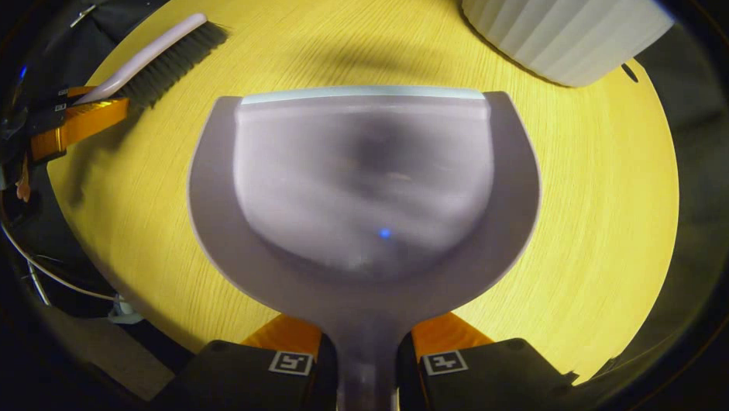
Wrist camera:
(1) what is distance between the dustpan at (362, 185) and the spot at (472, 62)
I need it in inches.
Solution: 6.1 inches
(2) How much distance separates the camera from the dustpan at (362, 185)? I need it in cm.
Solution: 14.4 centimetres
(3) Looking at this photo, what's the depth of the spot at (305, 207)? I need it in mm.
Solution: 143 millimetres
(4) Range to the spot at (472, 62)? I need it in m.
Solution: 0.162 metres
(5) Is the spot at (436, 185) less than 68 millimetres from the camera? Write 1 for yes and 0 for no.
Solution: 0
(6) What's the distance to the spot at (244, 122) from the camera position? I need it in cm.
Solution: 14.3 centimetres
